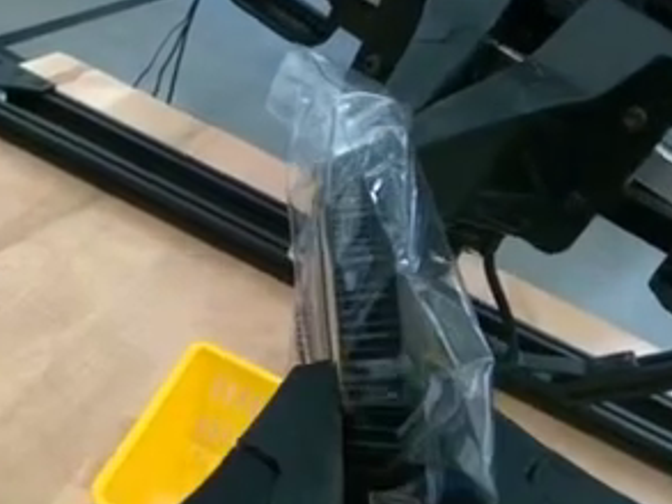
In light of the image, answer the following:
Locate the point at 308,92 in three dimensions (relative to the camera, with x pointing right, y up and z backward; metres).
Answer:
(-0.004, 0.024, -0.112)

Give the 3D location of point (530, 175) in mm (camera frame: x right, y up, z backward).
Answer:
(46, 18, -179)

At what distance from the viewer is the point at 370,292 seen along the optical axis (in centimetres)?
9.1

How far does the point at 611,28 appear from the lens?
0.532 ft

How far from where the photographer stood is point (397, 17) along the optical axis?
185 mm

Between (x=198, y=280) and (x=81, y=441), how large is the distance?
16.1cm

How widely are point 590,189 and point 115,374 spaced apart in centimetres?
30.1

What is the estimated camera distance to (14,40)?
8.500ft

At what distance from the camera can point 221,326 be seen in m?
0.470

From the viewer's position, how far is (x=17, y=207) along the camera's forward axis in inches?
19.15

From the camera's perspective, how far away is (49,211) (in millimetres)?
496

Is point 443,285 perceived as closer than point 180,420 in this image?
Yes

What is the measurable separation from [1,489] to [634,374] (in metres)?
0.395

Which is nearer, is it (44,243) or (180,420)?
(180,420)

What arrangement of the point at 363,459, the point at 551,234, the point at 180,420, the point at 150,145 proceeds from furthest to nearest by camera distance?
the point at 150,145 → the point at 180,420 → the point at 551,234 → the point at 363,459

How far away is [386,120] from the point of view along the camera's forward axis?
10.3cm

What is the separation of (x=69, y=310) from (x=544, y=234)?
12.67 inches

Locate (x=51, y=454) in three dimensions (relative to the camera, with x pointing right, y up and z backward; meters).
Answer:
(-0.136, -0.097, -0.346)

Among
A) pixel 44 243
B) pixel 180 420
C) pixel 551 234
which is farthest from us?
pixel 44 243

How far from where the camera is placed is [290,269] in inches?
20.75

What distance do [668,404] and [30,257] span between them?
1.537ft

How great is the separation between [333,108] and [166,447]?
27.5 cm

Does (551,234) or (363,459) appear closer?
(363,459)
